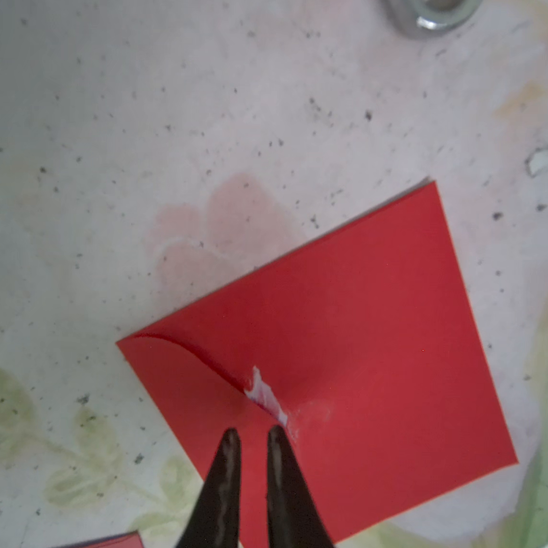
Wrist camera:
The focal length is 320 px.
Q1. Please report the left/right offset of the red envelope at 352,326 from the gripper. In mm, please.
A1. 33 millimetres right

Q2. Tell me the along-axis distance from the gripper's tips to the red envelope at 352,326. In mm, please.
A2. 25 millimetres

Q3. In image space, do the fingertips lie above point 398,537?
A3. yes

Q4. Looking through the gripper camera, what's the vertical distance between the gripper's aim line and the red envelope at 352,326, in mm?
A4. 22 millimetres up

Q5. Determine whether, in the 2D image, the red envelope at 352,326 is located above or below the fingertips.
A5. above

